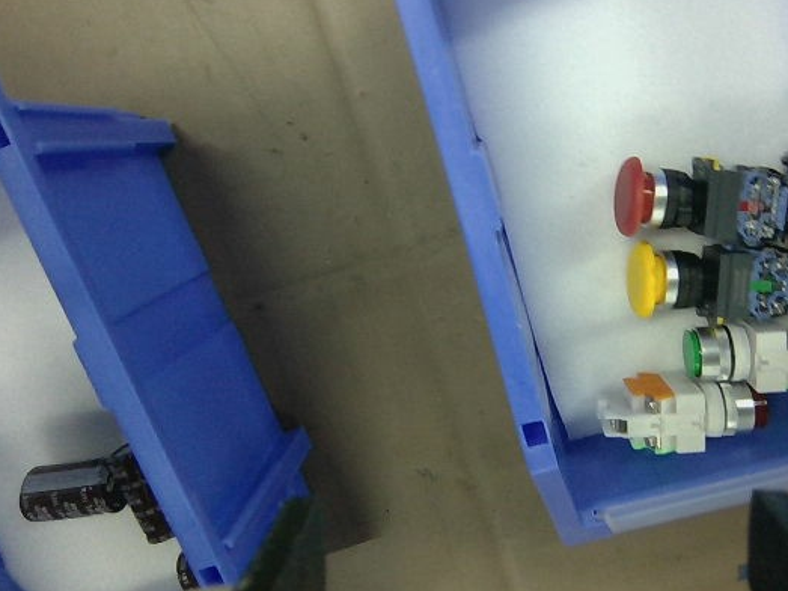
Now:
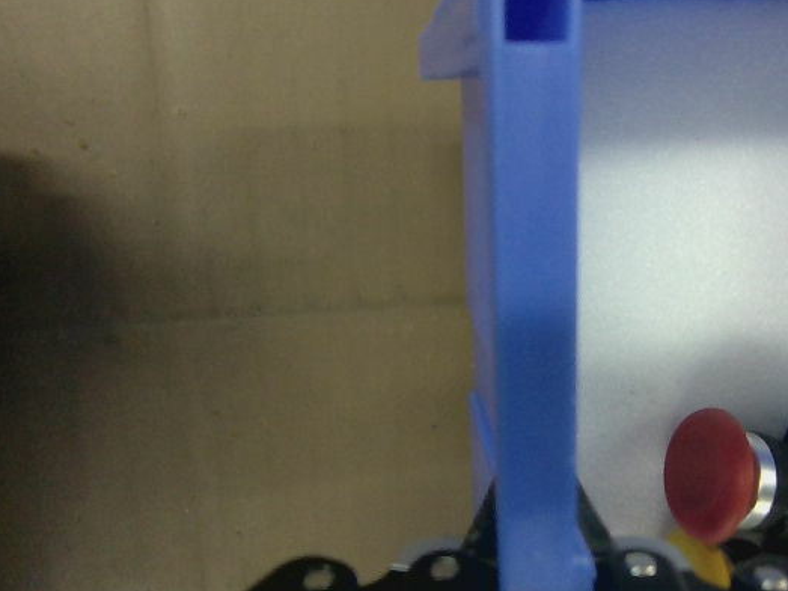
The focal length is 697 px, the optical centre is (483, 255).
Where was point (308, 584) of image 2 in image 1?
on the gripper
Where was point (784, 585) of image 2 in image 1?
on the gripper
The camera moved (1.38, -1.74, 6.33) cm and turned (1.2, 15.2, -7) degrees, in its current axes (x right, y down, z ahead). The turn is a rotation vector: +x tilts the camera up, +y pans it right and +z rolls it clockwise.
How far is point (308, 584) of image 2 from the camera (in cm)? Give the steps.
Match in image 1: it moves with the camera, so can't triangulate
Depth by eye ≈ 11.4 cm
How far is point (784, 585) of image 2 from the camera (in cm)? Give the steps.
Match in image 1: it moves with the camera, so can't triangulate
Depth by eye ≈ 11.5 cm
